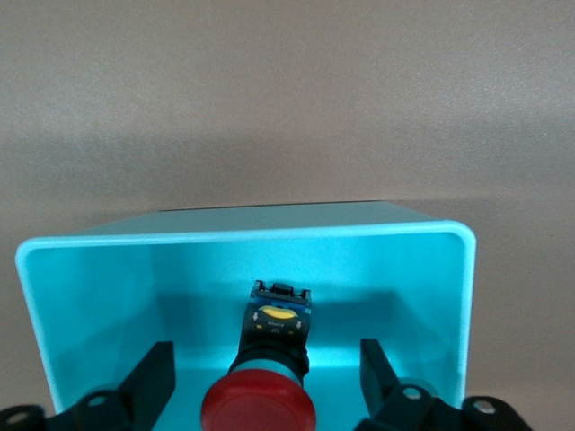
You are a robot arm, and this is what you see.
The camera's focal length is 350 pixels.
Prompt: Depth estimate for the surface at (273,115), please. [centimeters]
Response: ~16.6 cm.

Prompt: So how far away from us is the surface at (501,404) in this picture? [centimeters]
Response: ~9.8 cm.

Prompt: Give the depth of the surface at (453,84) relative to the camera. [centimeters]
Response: ~15.9 cm.

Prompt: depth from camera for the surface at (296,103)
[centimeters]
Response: ~16.5 cm.

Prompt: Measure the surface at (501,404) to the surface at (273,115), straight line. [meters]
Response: ~0.141 m.

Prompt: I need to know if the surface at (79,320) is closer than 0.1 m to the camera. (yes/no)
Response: No.

